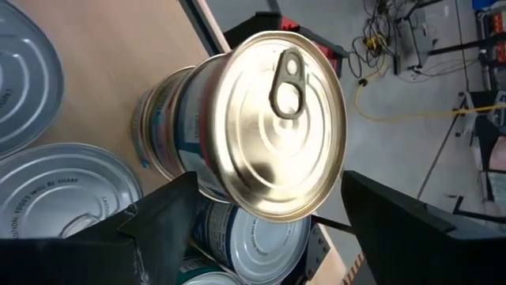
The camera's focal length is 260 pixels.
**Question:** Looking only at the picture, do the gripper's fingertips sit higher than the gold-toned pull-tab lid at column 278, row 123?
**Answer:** no

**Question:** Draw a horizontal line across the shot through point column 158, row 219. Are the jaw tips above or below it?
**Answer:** above

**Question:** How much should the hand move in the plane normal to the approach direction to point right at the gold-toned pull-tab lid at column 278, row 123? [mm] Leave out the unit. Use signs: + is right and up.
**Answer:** 1, 23

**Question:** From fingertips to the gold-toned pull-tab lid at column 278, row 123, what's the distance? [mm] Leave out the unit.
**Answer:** 26

